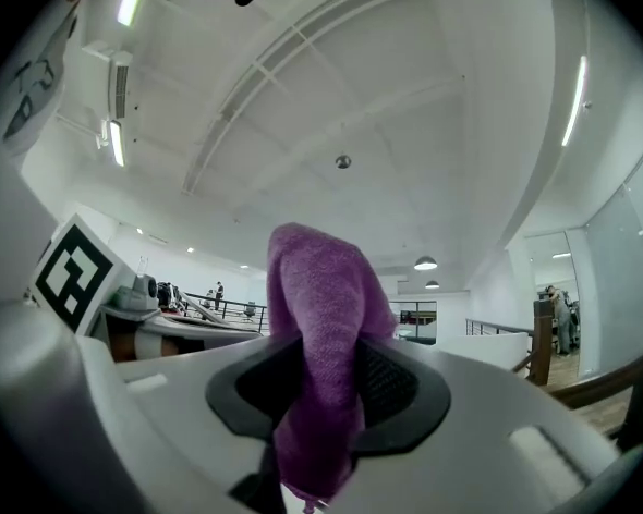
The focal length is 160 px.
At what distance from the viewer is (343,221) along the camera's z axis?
4.396 m

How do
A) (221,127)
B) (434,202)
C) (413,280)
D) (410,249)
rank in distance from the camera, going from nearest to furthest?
(221,127)
(434,202)
(410,249)
(413,280)

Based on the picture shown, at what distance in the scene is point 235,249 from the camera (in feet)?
14.760

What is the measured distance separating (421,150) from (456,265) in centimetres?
521.5

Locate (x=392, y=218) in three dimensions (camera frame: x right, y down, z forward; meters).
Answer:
(1.813, -0.981, 3.885)

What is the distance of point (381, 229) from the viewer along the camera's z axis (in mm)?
4416

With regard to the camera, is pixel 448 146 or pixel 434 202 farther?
pixel 434 202

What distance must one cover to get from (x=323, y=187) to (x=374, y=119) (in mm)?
1773

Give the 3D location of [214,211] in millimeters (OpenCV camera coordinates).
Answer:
(-2865, -1179, 3858)

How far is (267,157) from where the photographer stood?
254.7cm

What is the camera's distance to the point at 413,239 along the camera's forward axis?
4.504m

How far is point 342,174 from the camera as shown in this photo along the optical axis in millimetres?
2917

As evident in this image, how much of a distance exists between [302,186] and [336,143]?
4.312 feet

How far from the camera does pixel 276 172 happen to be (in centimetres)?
287.2

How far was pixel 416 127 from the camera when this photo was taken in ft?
5.783

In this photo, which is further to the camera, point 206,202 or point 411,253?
point 411,253

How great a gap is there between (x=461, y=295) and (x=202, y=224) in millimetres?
9295
